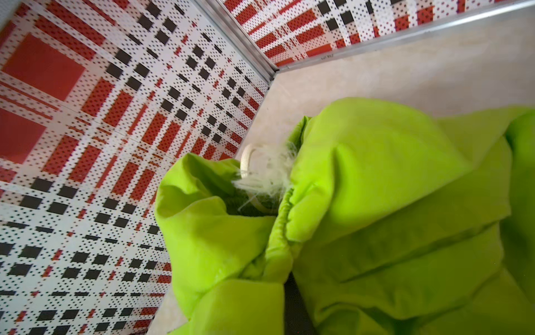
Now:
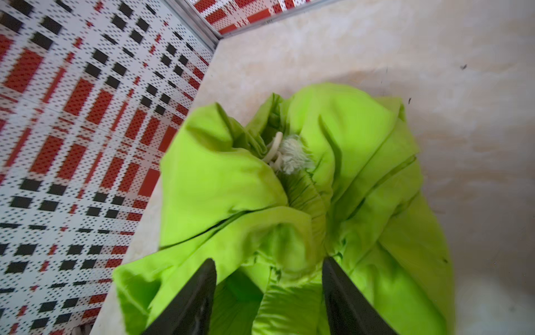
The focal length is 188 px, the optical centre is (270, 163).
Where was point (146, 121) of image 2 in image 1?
[204, 148]
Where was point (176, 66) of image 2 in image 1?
[234, 98]
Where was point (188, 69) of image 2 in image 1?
[244, 100]
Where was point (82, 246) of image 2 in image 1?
[141, 260]
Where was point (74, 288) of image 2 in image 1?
[131, 298]
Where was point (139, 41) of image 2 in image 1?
[205, 78]
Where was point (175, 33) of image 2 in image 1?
[236, 68]
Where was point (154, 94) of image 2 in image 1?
[213, 124]
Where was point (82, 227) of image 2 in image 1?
[143, 243]
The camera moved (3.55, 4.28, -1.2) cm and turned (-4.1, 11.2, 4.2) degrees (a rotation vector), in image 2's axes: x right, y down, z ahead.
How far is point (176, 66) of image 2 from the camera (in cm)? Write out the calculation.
Match in image 1: (234, 98)
Lens distortion: small, but non-square pixels can throw off triangulation
Depth ≈ 49.8 cm
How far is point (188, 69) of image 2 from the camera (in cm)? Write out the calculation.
Match in image 1: (244, 100)
Lens distortion: small, but non-square pixels can throw off triangulation
Depth ≈ 52.3 cm
